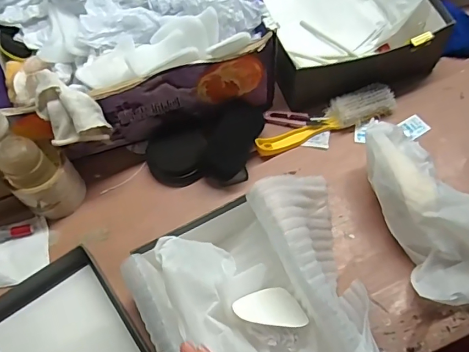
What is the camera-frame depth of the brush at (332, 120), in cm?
68.9
